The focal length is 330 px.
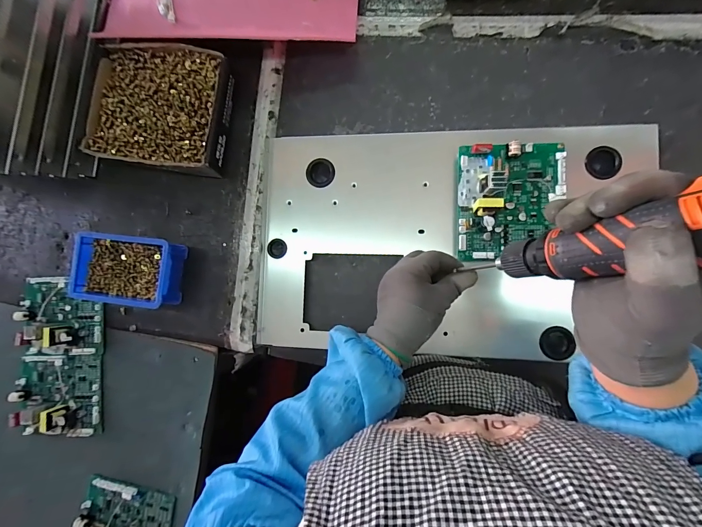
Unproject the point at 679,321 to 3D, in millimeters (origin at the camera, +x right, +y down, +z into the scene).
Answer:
(183, 32, 185)

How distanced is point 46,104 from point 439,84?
0.575 metres

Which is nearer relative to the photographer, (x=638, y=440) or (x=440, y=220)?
(x=638, y=440)

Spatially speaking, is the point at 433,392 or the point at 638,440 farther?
the point at 433,392

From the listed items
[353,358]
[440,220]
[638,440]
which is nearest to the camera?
[638,440]

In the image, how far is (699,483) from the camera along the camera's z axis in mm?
187

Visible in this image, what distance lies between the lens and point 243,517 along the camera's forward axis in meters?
0.248

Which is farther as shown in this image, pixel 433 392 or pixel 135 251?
pixel 135 251

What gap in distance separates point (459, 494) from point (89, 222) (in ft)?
2.090

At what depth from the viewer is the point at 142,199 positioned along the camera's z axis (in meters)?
0.540

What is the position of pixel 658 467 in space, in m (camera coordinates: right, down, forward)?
(0.179, 0.119, 0.193)

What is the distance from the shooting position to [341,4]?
48.5 centimetres

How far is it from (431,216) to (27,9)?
2.138ft

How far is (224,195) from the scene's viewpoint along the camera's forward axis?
51.4cm

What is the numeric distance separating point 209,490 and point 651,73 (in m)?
0.714

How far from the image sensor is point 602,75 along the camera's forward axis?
1.492 ft

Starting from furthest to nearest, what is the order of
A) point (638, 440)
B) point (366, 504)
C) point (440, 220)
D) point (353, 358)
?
point (440, 220) > point (353, 358) > point (638, 440) > point (366, 504)

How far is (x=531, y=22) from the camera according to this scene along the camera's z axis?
472 mm

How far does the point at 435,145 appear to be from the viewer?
0.467m

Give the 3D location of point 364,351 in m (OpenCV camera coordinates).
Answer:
(0.012, 0.084, 0.315)

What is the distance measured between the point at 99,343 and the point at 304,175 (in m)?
0.415

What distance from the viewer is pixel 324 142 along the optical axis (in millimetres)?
480

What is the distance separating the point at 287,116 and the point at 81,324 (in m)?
0.457
